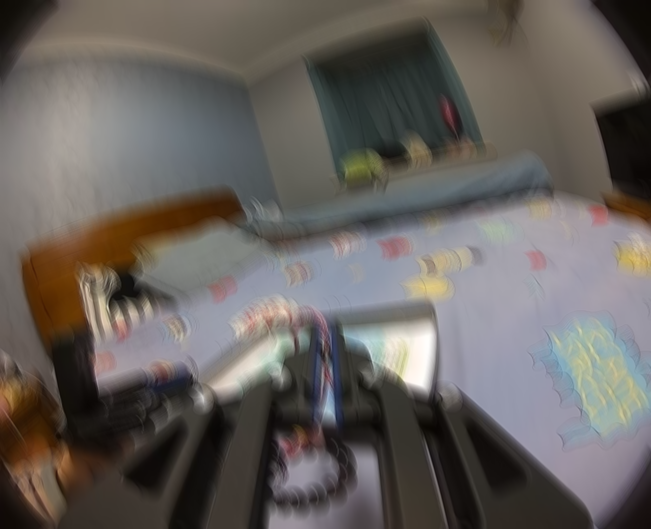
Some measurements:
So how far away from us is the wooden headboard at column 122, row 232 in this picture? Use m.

1.07 m

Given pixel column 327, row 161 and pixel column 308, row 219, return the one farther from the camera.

pixel column 327, row 161

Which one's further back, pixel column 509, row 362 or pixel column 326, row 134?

pixel column 326, row 134

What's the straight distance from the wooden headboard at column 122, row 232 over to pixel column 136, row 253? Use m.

0.16 m

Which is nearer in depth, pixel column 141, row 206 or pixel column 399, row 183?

pixel column 141, row 206

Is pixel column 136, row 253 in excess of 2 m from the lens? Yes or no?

no

